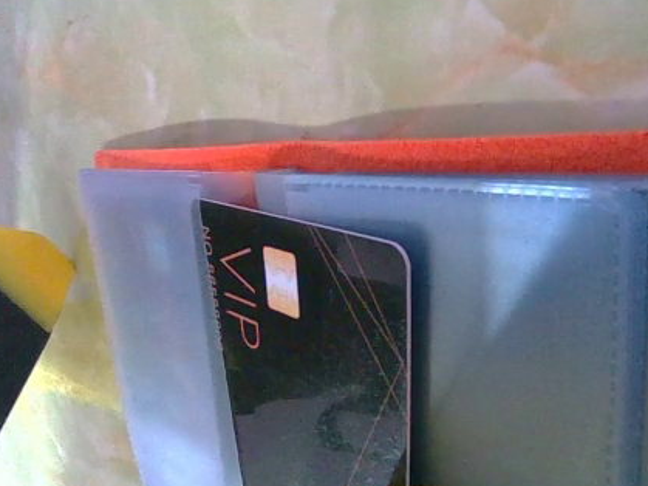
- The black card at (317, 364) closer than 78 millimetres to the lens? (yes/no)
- No.
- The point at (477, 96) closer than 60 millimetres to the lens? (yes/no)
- No.
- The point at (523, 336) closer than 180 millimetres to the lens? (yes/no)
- Yes.
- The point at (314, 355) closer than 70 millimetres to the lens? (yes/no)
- No.
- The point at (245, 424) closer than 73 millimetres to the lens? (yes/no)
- No.
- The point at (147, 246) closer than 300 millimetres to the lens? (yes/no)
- Yes.
